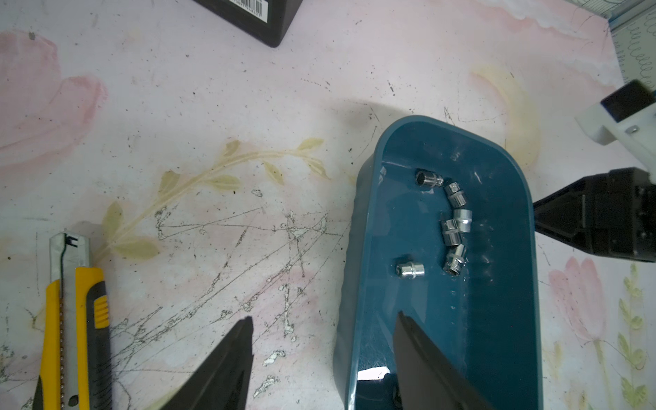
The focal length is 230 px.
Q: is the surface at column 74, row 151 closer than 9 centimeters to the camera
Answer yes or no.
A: no
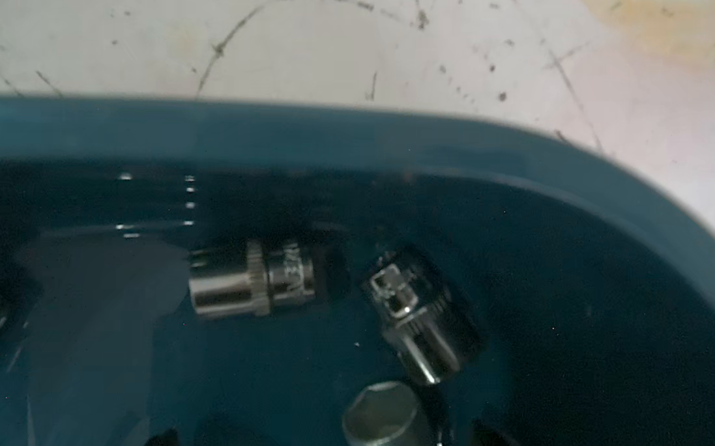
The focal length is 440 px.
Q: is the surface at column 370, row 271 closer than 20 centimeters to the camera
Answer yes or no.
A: yes
